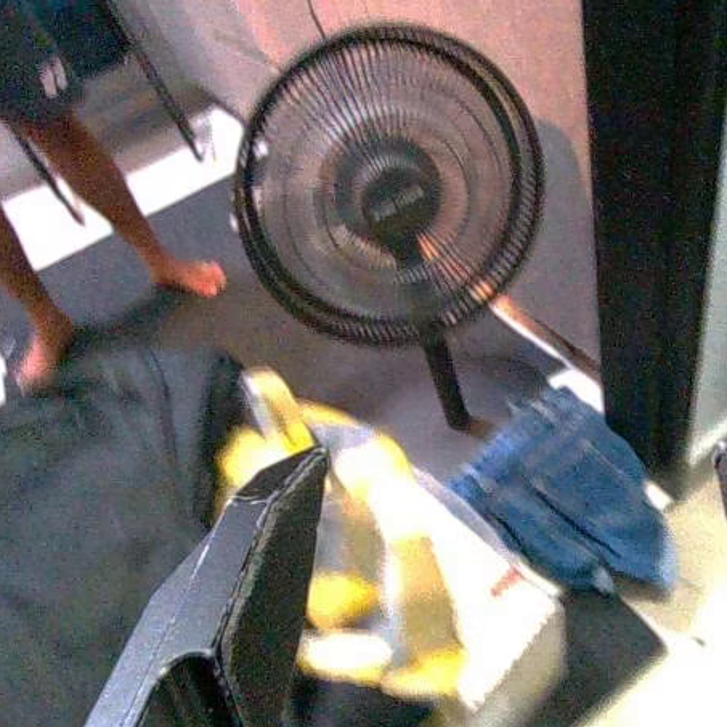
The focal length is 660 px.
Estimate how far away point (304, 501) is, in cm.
10.1
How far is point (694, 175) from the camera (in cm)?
55.2
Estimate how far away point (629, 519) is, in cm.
84.8
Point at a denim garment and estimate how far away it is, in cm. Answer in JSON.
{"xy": [560, 490], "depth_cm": 88.9}
